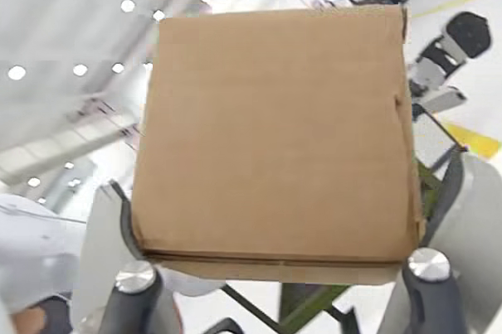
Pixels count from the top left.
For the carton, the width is 7.8 cm.
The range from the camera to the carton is 11.1 cm.
